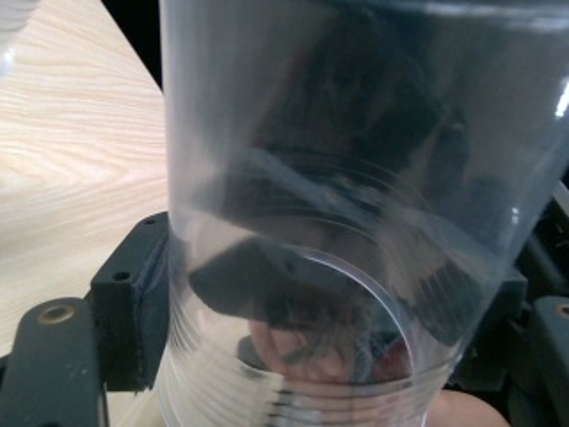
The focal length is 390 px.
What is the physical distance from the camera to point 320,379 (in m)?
0.073

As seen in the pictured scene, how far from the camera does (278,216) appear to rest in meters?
0.065

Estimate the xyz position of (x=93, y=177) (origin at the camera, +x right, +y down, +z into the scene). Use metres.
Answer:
(-0.149, -0.029, 0.288)

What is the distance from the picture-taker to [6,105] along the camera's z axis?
0.815ft

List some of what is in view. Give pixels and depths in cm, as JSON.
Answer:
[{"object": "cup", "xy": [320, 221], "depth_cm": 6.5}]

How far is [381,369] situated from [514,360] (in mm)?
25

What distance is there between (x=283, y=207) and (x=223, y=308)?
0.077ft

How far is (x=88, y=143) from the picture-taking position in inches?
12.08

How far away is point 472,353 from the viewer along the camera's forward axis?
0.269 feet

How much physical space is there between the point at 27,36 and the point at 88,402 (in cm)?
38.1

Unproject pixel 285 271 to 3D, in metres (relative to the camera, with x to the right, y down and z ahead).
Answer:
(0.000, 0.010, 0.068)

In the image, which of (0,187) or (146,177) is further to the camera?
(146,177)

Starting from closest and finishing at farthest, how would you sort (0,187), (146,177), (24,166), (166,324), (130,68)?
(166,324) < (0,187) < (24,166) < (146,177) < (130,68)

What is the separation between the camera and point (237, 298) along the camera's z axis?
7.0cm

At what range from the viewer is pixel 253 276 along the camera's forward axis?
68mm

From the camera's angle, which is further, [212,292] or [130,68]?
[130,68]

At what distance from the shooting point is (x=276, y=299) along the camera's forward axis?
0.229ft

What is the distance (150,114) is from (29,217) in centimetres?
26.2
